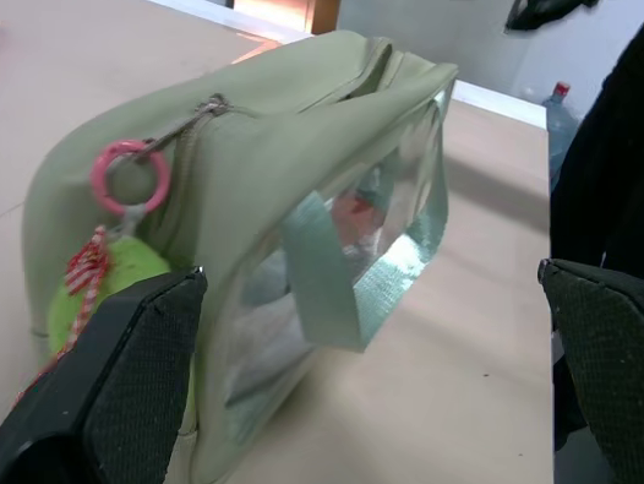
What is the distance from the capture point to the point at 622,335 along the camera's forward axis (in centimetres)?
7.3

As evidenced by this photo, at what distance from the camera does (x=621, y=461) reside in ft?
0.237

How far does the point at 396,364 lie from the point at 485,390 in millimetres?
57

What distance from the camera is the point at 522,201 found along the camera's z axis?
0.489m

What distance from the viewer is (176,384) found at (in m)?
0.084

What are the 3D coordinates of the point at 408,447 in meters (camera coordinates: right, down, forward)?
(0.046, 0.110, 0.251)

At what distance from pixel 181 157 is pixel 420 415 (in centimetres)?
19.6

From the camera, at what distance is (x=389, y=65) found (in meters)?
0.260

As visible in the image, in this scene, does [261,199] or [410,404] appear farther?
[410,404]

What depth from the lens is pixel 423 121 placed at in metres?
0.236

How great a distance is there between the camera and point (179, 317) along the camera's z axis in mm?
87

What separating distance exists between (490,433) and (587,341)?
0.692 ft

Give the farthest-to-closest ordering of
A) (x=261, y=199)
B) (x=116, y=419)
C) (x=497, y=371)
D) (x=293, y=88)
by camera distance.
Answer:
1. (x=497, y=371)
2. (x=293, y=88)
3. (x=261, y=199)
4. (x=116, y=419)

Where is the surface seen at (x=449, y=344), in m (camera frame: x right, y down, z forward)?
(0.085, 0.068, 0.315)

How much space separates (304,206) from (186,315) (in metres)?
0.072

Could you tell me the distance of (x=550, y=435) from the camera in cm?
27.2

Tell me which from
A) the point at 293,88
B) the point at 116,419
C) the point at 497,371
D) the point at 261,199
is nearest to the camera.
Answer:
the point at 116,419

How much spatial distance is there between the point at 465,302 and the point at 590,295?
0.904ft

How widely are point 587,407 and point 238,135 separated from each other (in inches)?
4.93

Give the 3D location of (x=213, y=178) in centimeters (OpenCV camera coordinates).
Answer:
(-3.4, -2.0, 15.4)

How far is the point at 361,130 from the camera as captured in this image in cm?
17.9

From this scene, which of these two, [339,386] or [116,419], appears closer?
[116,419]

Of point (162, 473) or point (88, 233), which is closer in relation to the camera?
point (162, 473)
